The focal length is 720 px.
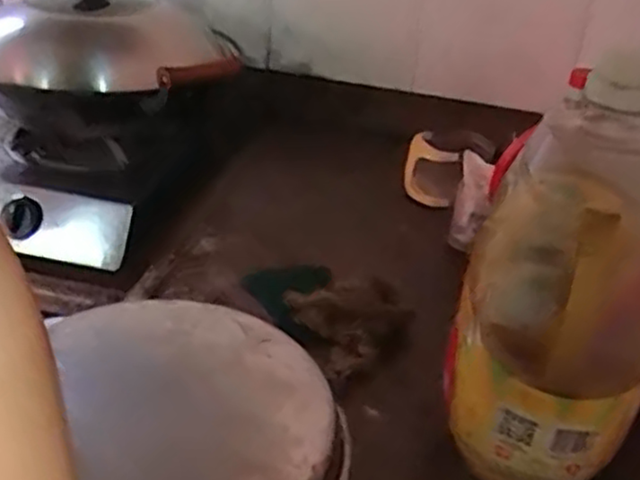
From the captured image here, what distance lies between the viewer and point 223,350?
0.645 meters

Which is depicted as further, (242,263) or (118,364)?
(242,263)

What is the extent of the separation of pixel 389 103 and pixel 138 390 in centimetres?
74.2

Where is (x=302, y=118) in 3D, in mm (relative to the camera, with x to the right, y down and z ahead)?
(-30, -213, 1260)

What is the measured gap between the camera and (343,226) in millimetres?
1197

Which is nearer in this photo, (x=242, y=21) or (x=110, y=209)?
(x=110, y=209)

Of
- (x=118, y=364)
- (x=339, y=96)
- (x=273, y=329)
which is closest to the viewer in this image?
(x=118, y=364)

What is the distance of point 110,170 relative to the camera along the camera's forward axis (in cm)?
102.9

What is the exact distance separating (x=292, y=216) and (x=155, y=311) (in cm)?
59.7

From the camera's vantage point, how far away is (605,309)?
1.561 ft

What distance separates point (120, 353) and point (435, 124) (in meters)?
0.680

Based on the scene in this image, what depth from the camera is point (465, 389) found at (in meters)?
0.546

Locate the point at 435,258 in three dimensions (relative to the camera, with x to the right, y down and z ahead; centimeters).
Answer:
(17.2, 2.8, 107.0)

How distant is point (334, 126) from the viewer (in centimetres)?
123.0

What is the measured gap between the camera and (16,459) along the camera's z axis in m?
0.345

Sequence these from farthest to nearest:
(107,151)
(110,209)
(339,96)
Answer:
(339,96), (107,151), (110,209)

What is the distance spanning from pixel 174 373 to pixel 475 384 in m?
0.247

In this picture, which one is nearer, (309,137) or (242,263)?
(242,263)

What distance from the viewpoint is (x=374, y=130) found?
3.914 feet

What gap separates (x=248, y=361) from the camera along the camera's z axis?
635 mm

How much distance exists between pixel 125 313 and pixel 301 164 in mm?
646

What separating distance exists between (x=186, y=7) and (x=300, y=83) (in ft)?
0.806

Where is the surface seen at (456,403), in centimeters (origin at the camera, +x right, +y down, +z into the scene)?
(10.6, 12.6, 56.0)
